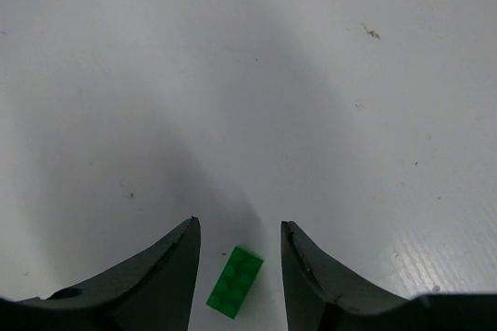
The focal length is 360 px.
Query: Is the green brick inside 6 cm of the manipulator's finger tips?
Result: Yes
